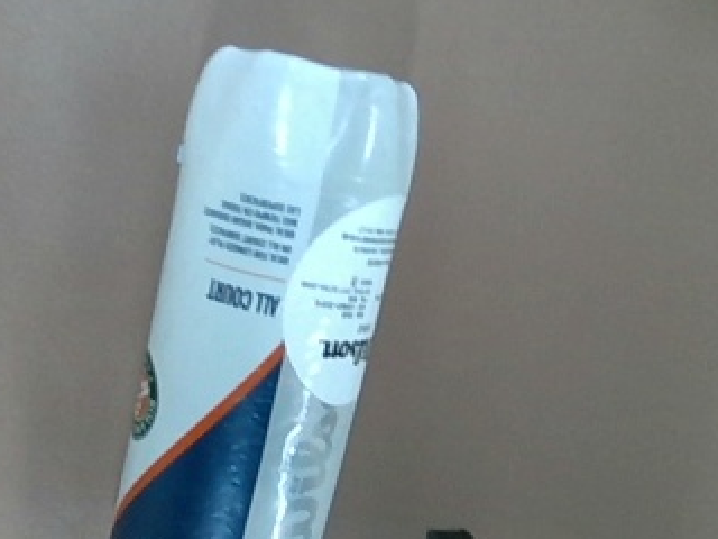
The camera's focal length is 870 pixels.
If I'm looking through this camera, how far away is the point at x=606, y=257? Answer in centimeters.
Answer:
35.6
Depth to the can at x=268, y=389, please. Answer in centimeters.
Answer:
26.6
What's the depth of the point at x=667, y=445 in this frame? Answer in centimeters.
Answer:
38.2
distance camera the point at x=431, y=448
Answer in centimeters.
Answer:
36.1
